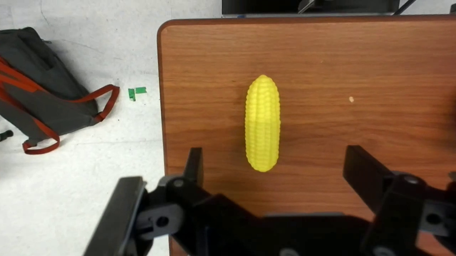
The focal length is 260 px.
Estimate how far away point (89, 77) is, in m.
0.99
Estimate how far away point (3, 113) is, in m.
0.90
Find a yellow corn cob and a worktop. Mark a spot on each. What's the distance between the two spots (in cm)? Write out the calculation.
Yellow corn cob: at (263, 124), depth ≈ 22.7 cm
Worktop: at (320, 71), depth ≈ 25.9 cm
Difference in the image plane ≈ 8.1 cm
Depth difference = 25.9 - 22.7 = 3.2 cm
Total distance = √(difference in the image plane² + depth difference²) = √(8.1² + 3.2²) = 8.7 cm
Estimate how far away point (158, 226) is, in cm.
11.4
